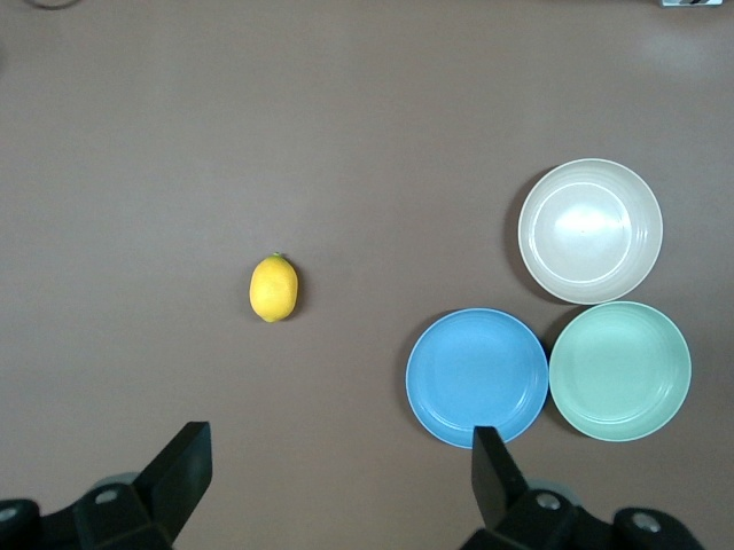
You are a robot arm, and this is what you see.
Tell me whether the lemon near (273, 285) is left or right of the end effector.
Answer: left
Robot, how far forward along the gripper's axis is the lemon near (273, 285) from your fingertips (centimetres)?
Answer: 40.6
